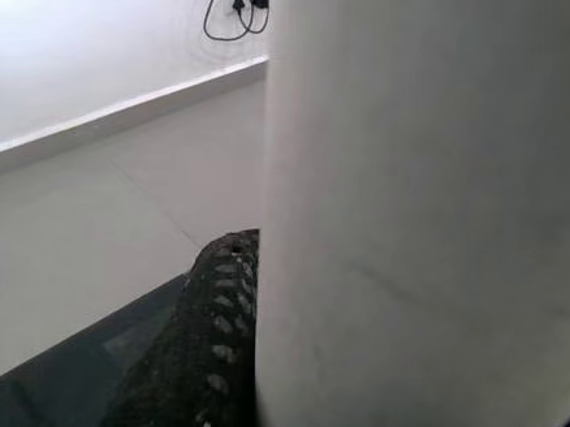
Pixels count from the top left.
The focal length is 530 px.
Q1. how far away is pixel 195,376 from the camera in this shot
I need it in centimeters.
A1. Estimated at 6.1 cm.

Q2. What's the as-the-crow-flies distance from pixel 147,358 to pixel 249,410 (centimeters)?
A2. About 1.4 cm, straight-line.

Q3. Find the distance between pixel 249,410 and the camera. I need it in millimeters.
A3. 64 mm.

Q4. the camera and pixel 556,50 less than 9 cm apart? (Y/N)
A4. Y

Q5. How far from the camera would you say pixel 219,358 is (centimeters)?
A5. Around 6.4 cm.

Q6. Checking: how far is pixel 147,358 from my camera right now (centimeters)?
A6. 6.6 cm, roughly.

